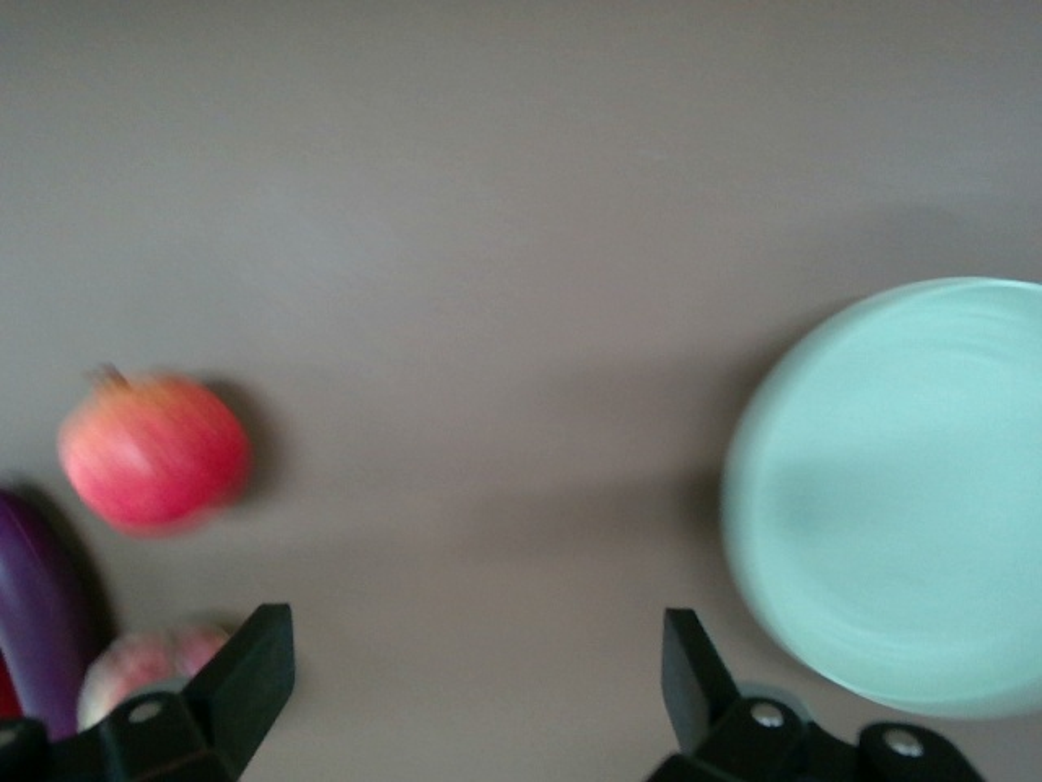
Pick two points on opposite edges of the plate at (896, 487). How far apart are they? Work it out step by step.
Actual span ≈ 21.1 cm
Edge pixels: (881, 294), (881, 702)
Span in the image = 702 - 294 = 408 px
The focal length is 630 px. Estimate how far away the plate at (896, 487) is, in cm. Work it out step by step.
Distance = focal length × actual span / span in the image = 630 × 21.1 / 408 = 32.6 cm
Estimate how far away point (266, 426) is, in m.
0.35
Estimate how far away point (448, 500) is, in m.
0.35
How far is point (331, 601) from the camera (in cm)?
35.9
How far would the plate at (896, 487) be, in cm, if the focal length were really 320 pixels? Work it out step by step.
Distance = focal length × actual span / span in the image = 320 × 21.1 / 408 = 16.5 cm
